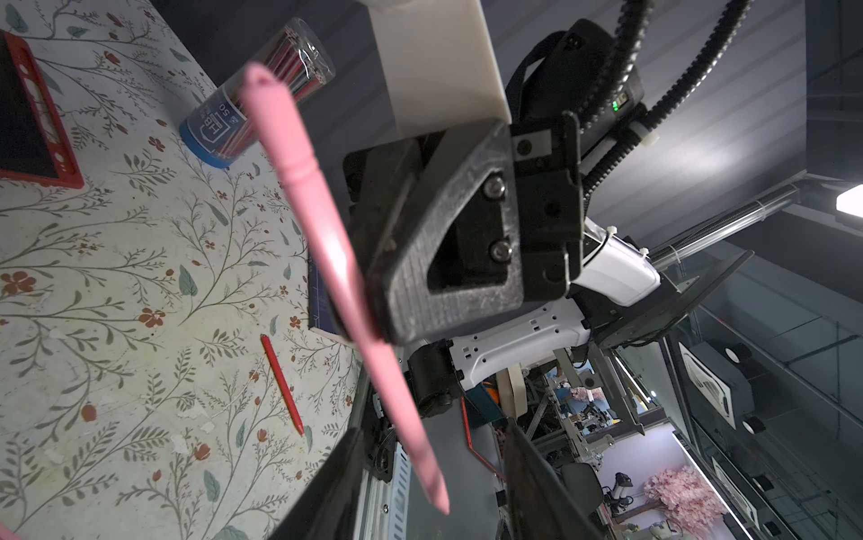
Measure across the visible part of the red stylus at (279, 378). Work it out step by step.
True size ≈ 11.5 cm
Edges: (262, 334), (302, 434)
Size in the image = √((302 − 262)² + (434 − 334)²) = 108 px
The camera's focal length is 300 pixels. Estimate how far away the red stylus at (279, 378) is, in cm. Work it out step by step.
Distance from the camera = focal length × true size / size in the image = 300 × 11.5 / 108 = 31.9 cm
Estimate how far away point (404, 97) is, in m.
0.119
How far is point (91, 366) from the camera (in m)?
0.212
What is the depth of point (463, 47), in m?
0.108
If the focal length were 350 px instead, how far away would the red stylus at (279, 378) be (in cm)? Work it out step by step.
Distance from the camera = focal length × true size / size in the image = 350 × 11.5 / 108 = 37.3 cm
